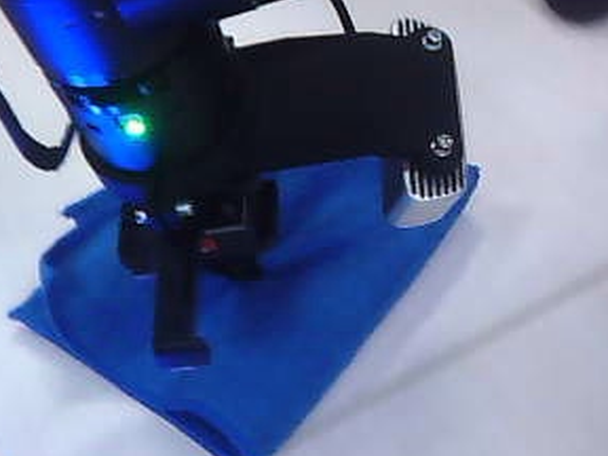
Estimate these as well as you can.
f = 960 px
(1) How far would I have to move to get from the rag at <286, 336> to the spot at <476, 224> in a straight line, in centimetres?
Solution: They're about 10.9 cm apart.
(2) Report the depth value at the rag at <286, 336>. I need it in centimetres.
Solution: The depth is 40.1 cm.
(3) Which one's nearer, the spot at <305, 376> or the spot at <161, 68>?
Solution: The spot at <161, 68>, it seems.
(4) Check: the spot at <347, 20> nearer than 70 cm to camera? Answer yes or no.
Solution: Yes
